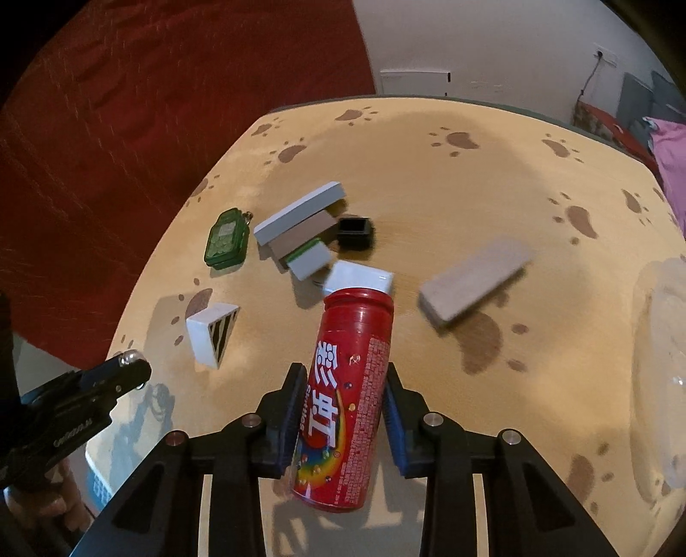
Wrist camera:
Question: how far behind pixel (x=293, y=506), depth-wise, is pixel (x=506, y=249) (inches)? A rough figure will do.
Answer: 1

Question: Checking: how far is pixel (x=190, y=290) from my camera right now (inches)? A rough figure will do.
Answer: 10

Question: Please verify whether the lens is less than 5in from pixel (x=214, y=339).
Answer: no

